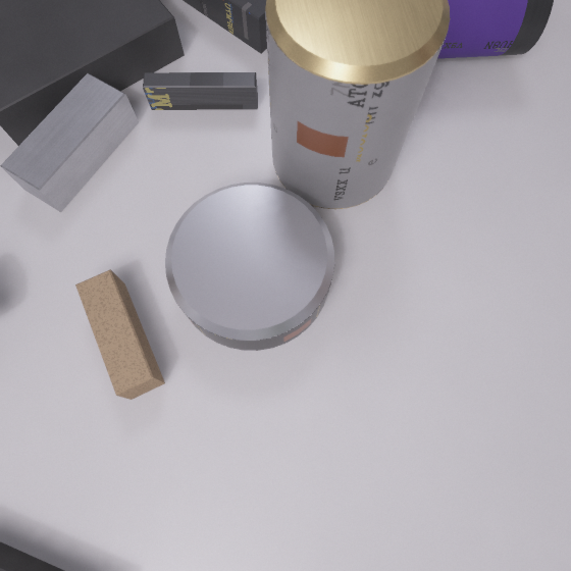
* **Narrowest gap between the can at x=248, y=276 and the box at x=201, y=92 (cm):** 7.1
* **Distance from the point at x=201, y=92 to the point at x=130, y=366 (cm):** 16.9
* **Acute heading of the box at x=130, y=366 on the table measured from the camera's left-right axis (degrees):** 64
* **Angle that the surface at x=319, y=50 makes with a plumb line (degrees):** 89
